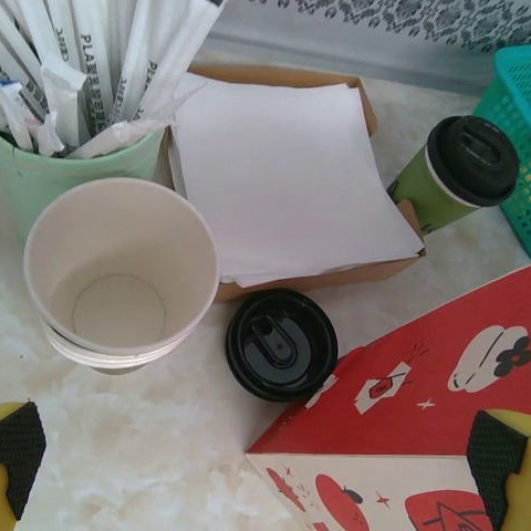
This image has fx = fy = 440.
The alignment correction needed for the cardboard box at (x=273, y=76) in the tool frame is 0.7 inches to the right and 2.2 inches up.
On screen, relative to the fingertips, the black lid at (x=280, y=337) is higher.
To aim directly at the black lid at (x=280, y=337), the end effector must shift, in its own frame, down.
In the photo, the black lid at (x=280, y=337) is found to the right of the gripper.
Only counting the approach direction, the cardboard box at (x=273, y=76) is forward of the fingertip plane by 15.4 inches.
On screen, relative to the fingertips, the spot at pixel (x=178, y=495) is lower.
